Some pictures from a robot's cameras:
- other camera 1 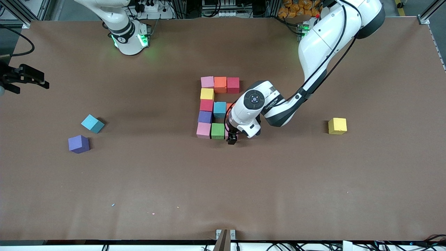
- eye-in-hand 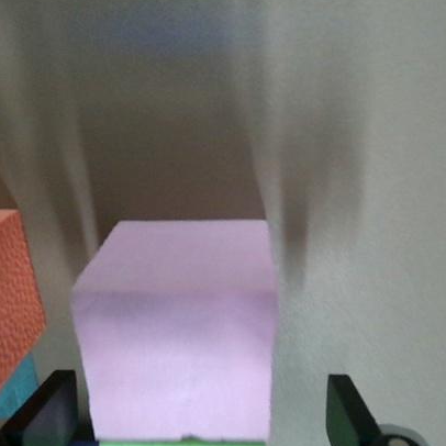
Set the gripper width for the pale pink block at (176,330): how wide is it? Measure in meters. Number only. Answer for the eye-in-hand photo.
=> 0.058
